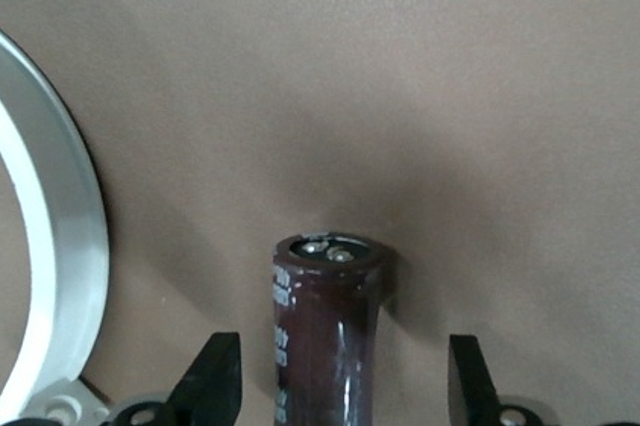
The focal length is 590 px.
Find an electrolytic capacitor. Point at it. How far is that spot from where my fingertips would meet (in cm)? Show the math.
Where the fingertips would meet: at (342, 383), depth ≈ 16.4 cm
Electrolytic capacitor: at (325, 353), depth ≈ 14.8 cm
Forward = object depth - fingertip depth = 14.8 - 16.4 = -1.6 cm
Right of the fingertips ≈ -0.3 cm
Down from the fingertips ≈ -1.4 cm
Distance = √(forward² + right² + down²) = √((-1.6)² + (-0.3)² + (-1.4)²) = 2.1 cm
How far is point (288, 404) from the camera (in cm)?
15.3
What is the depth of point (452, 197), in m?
0.164
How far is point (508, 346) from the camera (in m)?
0.170
